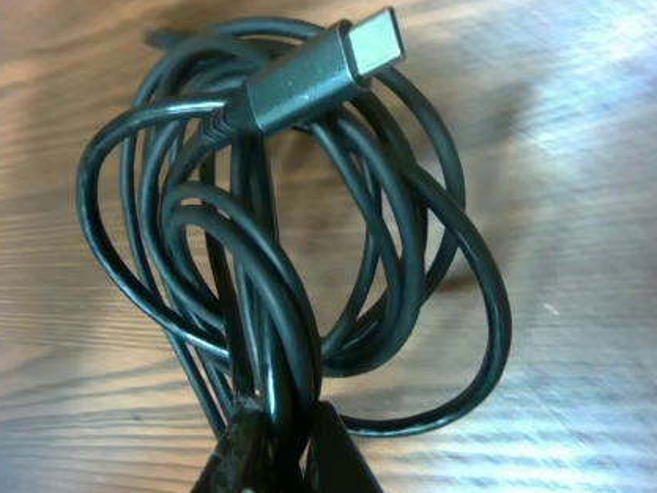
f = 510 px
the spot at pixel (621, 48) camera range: 139 mm
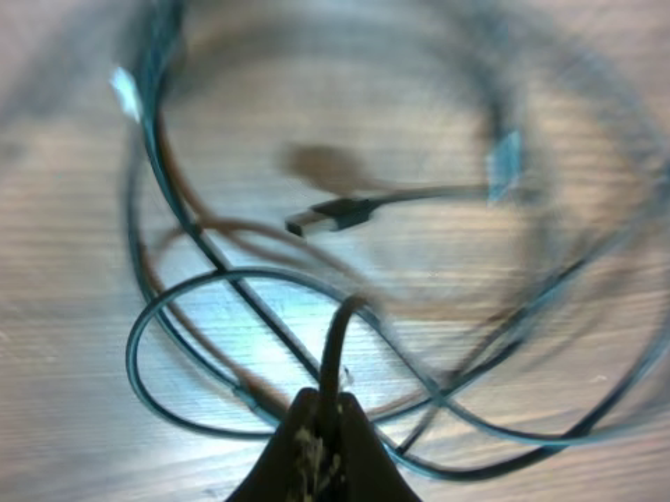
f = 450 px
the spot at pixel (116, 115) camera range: 144 mm
